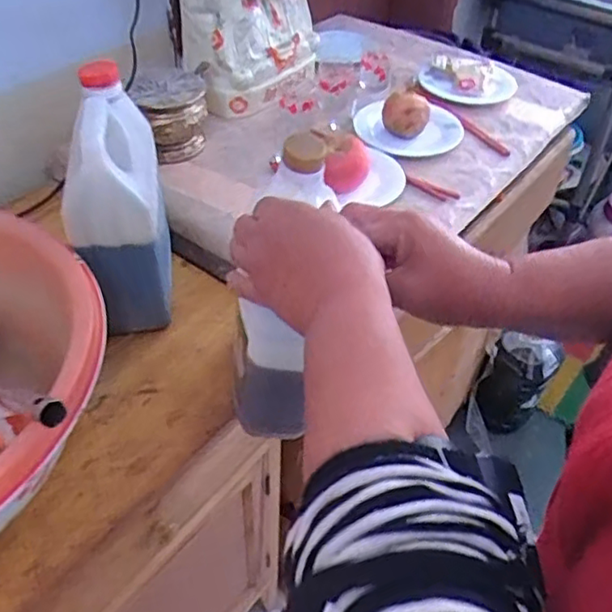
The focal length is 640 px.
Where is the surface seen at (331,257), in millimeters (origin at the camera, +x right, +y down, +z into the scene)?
(15, -28, 363)

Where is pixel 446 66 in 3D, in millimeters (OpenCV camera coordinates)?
(233, -397, 1055)

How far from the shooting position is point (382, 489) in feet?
0.790

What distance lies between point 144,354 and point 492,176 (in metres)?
0.515

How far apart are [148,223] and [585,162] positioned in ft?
5.220

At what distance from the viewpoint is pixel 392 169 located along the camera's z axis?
804 mm

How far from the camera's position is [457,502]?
241mm

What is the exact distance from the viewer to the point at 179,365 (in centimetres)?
66.1

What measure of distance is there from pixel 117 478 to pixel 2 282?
0.720 feet

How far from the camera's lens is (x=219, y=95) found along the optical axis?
90.0cm

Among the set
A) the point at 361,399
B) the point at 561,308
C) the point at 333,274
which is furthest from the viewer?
the point at 561,308

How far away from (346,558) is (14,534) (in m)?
0.395

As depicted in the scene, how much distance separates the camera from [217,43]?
87.2 cm

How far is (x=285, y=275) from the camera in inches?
14.99

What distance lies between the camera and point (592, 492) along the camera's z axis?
231 millimetres

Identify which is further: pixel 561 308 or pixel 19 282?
pixel 19 282

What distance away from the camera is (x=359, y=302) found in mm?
340

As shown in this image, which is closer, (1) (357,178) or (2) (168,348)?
(2) (168,348)

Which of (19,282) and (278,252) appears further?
(19,282)

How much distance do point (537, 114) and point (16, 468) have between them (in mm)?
875

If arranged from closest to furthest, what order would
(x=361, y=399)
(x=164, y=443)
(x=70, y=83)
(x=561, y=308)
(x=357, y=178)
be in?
(x=361, y=399) < (x=561, y=308) < (x=164, y=443) < (x=70, y=83) < (x=357, y=178)

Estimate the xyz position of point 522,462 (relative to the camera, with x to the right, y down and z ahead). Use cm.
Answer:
(55.2, 40.0, 162.1)

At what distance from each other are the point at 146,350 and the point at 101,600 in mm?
249
